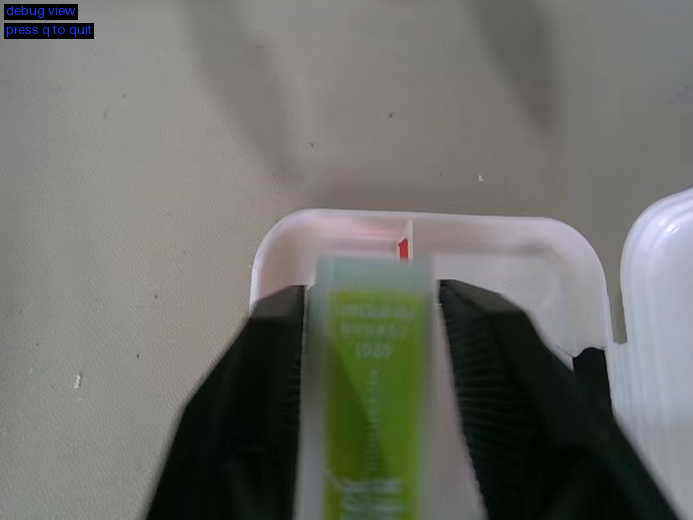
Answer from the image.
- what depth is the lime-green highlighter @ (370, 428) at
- 8.5 cm
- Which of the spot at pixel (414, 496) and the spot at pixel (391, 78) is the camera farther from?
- The spot at pixel (391, 78)
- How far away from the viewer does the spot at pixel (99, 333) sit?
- 11.7 cm
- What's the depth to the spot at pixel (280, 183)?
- 12.9 cm
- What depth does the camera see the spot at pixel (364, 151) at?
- 13.2 cm
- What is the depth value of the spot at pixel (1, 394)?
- 11.1 cm
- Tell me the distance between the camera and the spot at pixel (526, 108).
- 13.6 cm
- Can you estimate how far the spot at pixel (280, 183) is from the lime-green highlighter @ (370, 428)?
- 7.1 cm
